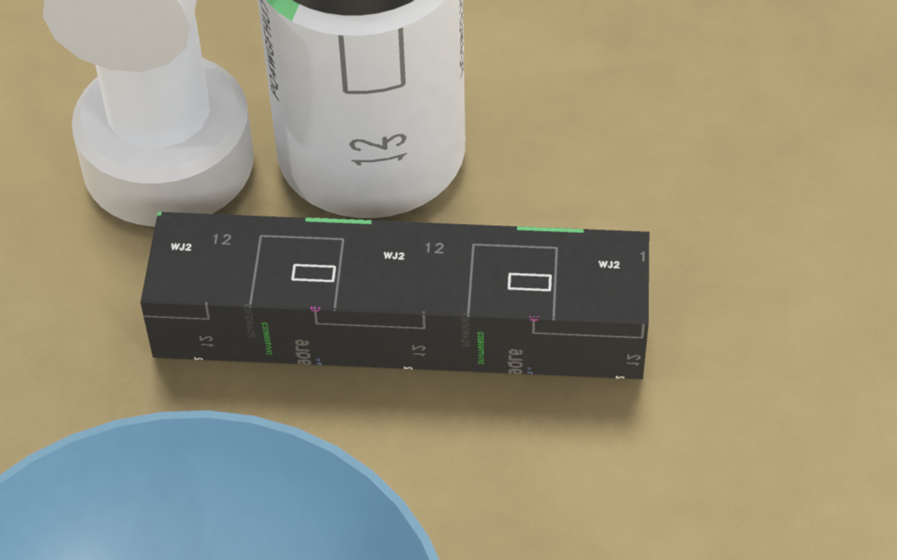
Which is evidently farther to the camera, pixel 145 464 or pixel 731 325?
pixel 731 325

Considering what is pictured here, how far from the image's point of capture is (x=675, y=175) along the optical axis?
85.1 cm

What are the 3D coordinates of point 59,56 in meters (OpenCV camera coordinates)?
(-0.168, -0.097, 0.897)

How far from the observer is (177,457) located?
72.2cm

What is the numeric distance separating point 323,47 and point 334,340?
0.111m

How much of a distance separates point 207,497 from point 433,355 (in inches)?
4.27

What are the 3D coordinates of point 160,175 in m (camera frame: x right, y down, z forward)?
(-0.113, -0.041, 0.812)

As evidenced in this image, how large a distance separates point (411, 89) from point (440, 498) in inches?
6.03

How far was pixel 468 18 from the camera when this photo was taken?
90.7 cm

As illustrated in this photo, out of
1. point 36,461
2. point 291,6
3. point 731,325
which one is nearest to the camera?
point 36,461

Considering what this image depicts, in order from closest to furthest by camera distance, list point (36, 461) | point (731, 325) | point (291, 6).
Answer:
1. point (36, 461)
2. point (291, 6)
3. point (731, 325)

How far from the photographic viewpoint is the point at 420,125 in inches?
31.41

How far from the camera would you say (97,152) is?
818 mm

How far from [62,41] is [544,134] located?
0.695ft

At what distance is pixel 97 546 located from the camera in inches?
28.54

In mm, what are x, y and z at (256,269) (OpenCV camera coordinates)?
(-72, -4, 778)

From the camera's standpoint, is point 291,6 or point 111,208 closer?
point 291,6

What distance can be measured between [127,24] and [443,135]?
0.136 m

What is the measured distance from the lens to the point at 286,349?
0.788 meters

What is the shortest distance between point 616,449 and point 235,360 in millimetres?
150

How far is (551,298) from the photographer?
767 mm

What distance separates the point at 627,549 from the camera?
0.745 meters

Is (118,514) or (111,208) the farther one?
(111,208)
